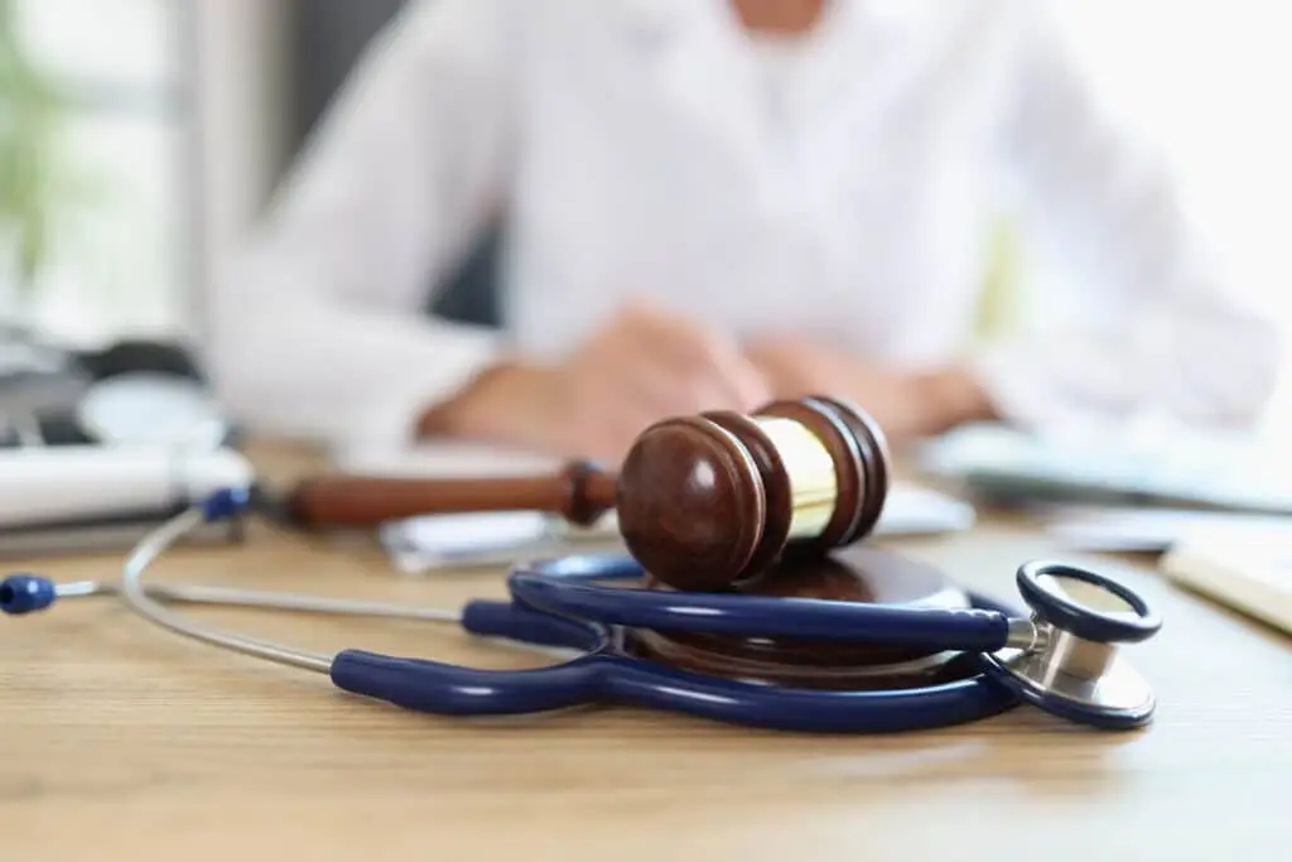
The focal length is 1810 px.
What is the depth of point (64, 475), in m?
0.66
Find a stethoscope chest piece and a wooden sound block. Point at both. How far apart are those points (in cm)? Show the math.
Stethoscope chest piece: pixel (1079, 648), depth: about 47.8 cm
Wooden sound block: pixel (823, 654), depth: about 47.6 cm
Offset in the image plane: about 6.8 cm
Depth offset = 47.8 - 47.6 = 0.2 cm
Total distance = sqrt(offset in the image plane^2 + depth offset^2) = sqrt(6.8^2 + 0.2^2) = 6.8 cm
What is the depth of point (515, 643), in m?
0.54
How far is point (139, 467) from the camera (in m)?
0.68
